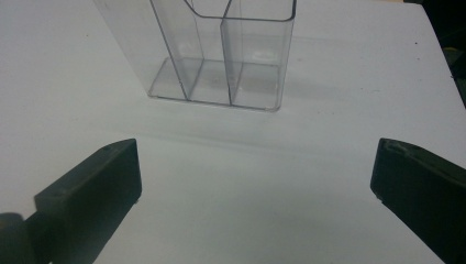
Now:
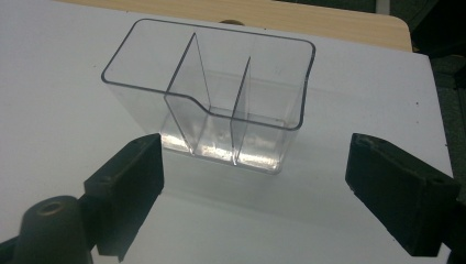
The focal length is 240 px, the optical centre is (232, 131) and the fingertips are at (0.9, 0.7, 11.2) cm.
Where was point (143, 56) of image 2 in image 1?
out of view
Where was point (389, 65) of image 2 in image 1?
[383, 14]
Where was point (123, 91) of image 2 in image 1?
[108, 1]
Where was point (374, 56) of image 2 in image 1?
[367, 8]
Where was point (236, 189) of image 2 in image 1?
[234, 128]
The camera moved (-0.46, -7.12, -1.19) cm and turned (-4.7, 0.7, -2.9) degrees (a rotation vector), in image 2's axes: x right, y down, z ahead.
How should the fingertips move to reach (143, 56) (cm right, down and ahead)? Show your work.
In image 1: out of view, so can't triangulate
Depth ≈ 18.2 cm
Right of the camera = (x − centre x) × depth ÷ focal length = (143 − 232) × 18.2 ÷ 240 = -6.7 cm
Down from the camera = (y − centre y) × depth ÷ focal length = (56 − 131) × 18.2 ÷ 240 = -5.7 cm
From the fingertips = (right, down, depth) − fingertips = (-6.7, -5.7, 18.2) − (0.9, 0.7, 11.2) = (-7.6, -6.4, 7.0) cm
If I closed now, would that point be between the fingertips? no
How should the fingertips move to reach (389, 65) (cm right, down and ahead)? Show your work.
In image 1: (383, 14)
Lens distortion: small
With the camera's turn undone = (383, 14) rotated by (4.7, -0.7, 2.9) degrees = (392, -2)
Disparity in y = -2 − 65 = -67 px
Pixels from centre = -2 − 131 = -133 px
Depth = (focal length × move down − pixels from centre × move ahead) ÷ disparity = (240 × (-7.12) − (-133) × (-1.19)) ÷ (-67) = (-1708.8 − 158.27) ÷ (-67) = -1867.07 ÷ (-67) = 27.9 cm
Right of the camera ≈ 18.5 cm
Down from the camera ≈ -7.8 cm
From the fingertips = (right, down, depth) − fingertips = (18.5, -7.8, 27.9) − (0.9, 0.7, 11.2) = (17.6, -8.5, 16.7) cm
If I closed now, would that point be between the fingertips? no
